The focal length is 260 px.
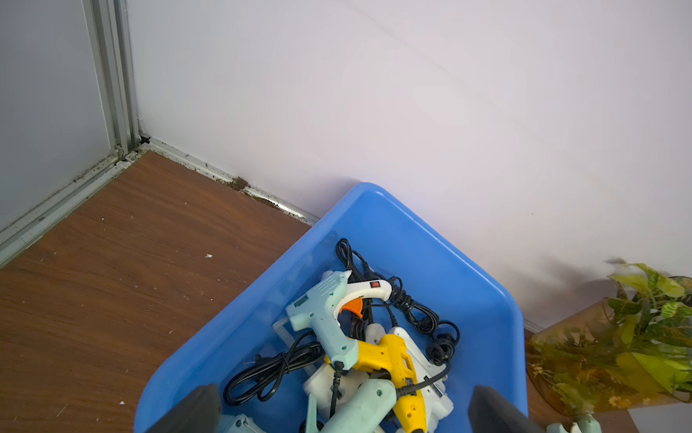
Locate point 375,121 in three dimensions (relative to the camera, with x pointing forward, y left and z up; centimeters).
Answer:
(39.8, -4.3, 12.6)

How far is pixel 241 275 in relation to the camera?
36.3 cm

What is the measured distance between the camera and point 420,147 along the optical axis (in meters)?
0.411

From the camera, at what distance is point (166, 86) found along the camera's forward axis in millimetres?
415

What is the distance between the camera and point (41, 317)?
24.1cm

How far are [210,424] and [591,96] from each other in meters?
0.471

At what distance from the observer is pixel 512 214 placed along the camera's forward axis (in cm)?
45.3

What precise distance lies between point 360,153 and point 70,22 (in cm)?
36.9

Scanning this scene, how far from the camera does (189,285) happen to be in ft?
1.057

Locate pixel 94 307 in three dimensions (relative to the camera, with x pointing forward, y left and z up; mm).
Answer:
(265, 268, -90)

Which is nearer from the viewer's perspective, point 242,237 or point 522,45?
point 522,45

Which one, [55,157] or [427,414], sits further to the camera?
[55,157]

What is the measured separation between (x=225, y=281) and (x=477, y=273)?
1.228ft

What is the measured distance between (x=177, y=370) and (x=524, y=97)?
45.0cm

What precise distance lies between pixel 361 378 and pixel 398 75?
0.353 meters

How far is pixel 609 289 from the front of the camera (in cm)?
51.2

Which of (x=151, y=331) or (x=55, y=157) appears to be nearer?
(x=151, y=331)

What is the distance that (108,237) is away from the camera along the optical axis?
317 mm

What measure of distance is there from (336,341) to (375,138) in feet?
0.912

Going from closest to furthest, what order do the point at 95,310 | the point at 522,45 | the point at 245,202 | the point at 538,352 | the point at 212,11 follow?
the point at 95,310
the point at 522,45
the point at 212,11
the point at 245,202
the point at 538,352

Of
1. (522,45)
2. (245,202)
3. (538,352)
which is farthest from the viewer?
(538,352)

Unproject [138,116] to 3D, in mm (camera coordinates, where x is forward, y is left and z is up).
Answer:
(448, 349, 154)

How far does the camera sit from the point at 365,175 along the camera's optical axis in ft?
1.492
